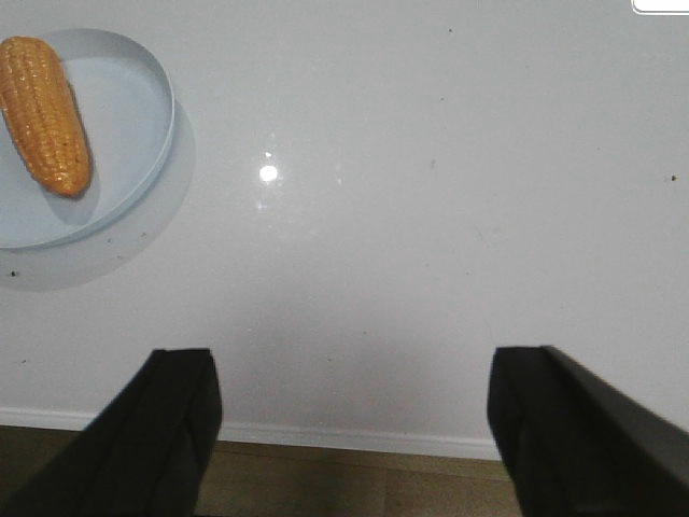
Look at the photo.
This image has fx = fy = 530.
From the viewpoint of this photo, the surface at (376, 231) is 347 mm away.
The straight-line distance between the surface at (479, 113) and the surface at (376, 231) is 116 mm.
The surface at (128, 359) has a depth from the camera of 325 mm.
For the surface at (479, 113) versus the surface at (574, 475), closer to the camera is the surface at (574, 475).
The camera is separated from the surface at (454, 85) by 388 mm.
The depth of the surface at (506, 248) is 334 mm.
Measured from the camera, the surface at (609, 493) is 73 mm away.
